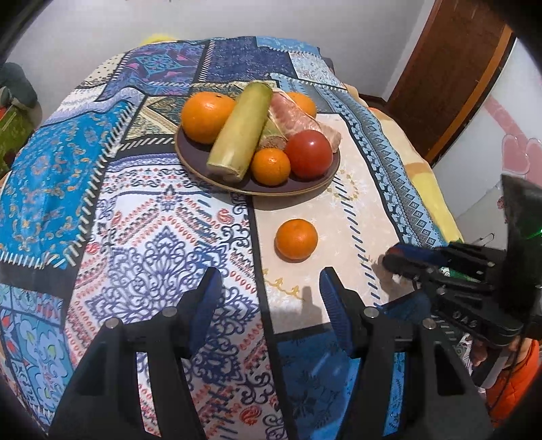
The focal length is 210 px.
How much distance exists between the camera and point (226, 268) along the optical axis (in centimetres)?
15.8

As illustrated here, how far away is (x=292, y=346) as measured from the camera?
131 mm

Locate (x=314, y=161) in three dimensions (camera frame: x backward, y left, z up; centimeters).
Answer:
(-18.8, -4.0, 5.3)

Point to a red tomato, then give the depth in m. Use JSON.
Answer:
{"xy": [309, 154], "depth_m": 0.185}

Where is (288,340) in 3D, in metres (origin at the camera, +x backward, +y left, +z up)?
(-0.133, -0.012, -0.089)

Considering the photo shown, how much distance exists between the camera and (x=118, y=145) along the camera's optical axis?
20.1 cm

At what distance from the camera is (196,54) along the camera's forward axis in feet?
1.171

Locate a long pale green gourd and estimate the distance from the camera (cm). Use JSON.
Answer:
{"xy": [240, 128], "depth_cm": 16.5}

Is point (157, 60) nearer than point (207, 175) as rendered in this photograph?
No

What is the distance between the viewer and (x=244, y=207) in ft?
0.626

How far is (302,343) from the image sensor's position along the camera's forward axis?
0.436 feet

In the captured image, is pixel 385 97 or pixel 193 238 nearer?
pixel 193 238

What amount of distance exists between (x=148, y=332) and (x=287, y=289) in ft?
0.376

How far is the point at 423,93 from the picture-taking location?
1268 mm

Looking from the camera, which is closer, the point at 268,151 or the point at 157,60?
the point at 268,151

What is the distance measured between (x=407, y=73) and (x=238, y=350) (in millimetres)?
2337

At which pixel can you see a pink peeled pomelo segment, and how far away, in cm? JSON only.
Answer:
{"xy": [298, 118], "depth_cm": 21.6}

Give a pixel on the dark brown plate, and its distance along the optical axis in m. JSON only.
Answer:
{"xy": [190, 158], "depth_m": 0.188}

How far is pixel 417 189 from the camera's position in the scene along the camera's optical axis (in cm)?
26.7

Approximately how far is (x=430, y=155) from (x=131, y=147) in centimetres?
144.6

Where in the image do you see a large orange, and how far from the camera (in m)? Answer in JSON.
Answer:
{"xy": [206, 116], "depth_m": 0.182}

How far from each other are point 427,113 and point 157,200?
212.7 centimetres

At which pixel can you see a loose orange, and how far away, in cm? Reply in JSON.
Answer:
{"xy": [296, 239], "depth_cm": 15.7}
